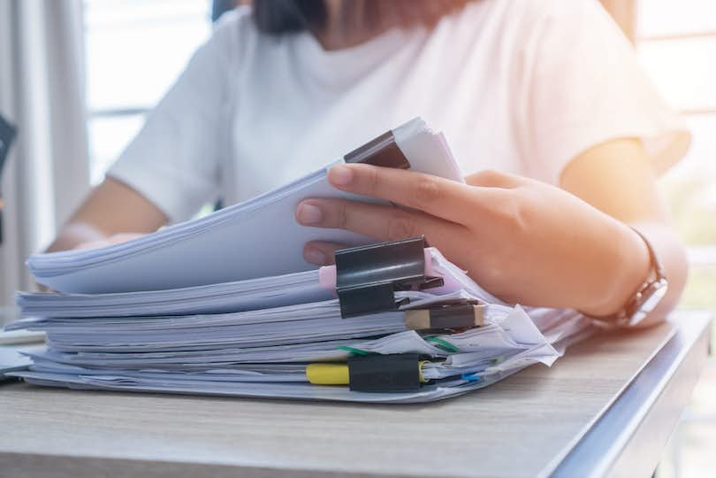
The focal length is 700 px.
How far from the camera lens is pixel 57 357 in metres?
0.44

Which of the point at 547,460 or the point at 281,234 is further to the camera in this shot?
the point at 281,234

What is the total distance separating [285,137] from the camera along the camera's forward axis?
97 centimetres

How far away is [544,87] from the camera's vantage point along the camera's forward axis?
32.5 inches

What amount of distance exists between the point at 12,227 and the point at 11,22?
0.77 m

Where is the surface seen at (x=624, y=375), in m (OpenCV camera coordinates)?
(0.15, 0.08, 0.39)

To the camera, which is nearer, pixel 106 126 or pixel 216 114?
pixel 216 114

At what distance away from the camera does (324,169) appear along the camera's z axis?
0.35 metres

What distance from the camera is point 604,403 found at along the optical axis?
317 millimetres

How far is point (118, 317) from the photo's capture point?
41 centimetres

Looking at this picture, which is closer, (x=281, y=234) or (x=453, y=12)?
(x=281, y=234)

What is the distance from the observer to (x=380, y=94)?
38.0 inches

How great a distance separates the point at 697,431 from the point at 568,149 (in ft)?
9.52

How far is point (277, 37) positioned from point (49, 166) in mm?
1949

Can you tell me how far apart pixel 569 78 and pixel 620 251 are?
381 mm

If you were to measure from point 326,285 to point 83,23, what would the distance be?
8.95 ft

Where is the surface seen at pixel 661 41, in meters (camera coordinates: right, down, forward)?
(0.99, -0.64, 2.27)

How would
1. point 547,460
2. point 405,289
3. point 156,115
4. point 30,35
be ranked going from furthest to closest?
point 30,35
point 156,115
point 405,289
point 547,460

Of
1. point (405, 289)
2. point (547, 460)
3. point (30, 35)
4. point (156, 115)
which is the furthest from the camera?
point (30, 35)

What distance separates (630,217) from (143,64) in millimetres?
2551

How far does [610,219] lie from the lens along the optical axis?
46 cm

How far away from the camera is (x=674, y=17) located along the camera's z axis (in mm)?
2283

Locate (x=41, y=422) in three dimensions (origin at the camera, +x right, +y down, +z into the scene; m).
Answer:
(-0.14, 0.08, 0.32)
